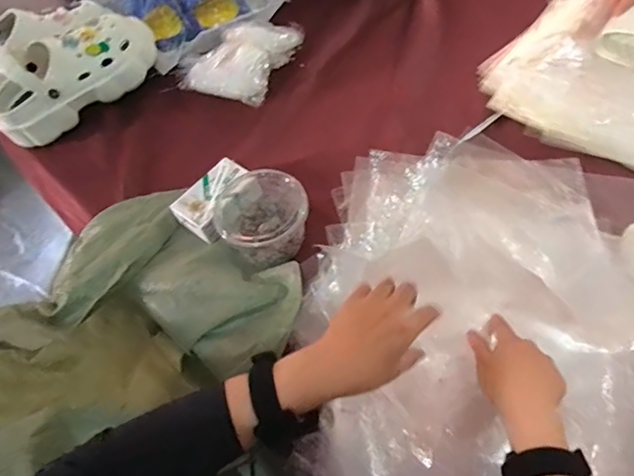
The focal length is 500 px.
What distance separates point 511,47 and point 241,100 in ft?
1.44

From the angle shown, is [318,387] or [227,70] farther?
[227,70]

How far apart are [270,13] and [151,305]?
0.56 m

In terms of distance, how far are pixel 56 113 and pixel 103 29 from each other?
0.15 metres

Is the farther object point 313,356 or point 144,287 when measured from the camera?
point 144,287

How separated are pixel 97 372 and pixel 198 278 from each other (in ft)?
1.36

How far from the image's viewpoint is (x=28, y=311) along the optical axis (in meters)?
0.66

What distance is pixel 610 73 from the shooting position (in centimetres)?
70.4

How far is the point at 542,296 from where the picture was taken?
1.771 ft

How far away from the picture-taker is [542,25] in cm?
80.1

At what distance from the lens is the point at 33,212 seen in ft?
4.78

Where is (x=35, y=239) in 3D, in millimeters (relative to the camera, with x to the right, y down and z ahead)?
(-791, 5, 1468)

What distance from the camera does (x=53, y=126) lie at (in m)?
0.79

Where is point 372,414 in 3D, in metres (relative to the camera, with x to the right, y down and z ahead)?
(0.056, 0.178, 0.501)

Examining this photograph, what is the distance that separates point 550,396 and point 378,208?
31.0 cm

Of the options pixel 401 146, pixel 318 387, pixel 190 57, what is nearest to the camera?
pixel 318 387

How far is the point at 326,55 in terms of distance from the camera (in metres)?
0.85

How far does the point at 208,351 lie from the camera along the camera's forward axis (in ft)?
2.01

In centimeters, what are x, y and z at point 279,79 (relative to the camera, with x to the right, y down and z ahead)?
(-6.1, -26.0, 82.9)

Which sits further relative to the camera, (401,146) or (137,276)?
(401,146)

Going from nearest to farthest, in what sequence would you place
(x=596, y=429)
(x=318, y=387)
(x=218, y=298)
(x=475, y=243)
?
(x=318, y=387) → (x=596, y=429) → (x=475, y=243) → (x=218, y=298)

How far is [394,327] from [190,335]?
0.920 ft

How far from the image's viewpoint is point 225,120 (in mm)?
803
